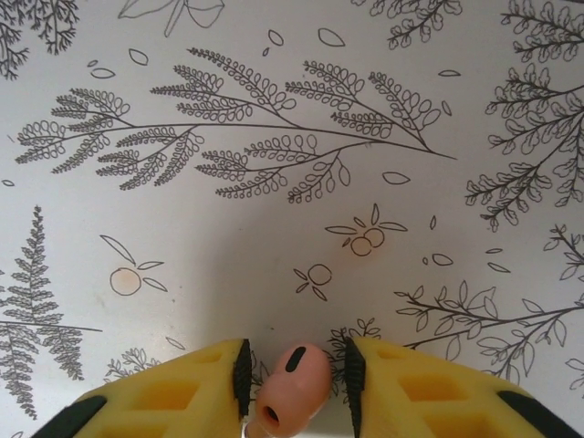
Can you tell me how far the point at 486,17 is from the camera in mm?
81

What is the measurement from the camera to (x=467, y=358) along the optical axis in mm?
91

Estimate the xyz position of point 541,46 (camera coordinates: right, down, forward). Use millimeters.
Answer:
(57, -40, 81)

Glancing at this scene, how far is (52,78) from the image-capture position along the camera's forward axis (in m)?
0.09

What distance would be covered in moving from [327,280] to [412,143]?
40mm

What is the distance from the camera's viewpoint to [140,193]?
0.09 m

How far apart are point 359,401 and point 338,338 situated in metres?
0.02

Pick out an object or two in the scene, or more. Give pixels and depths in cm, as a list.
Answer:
- tabletop [275, 182]: 8.9 cm

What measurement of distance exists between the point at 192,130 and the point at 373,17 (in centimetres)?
5.1

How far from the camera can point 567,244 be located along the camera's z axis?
8.6 centimetres

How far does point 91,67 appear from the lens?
0.09 metres

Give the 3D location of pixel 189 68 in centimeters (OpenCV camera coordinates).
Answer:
(-2.6, -3.7, 8.7)

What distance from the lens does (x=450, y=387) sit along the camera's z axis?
0.221ft

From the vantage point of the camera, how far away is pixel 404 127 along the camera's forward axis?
86 millimetres

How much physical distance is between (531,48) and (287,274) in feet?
0.26
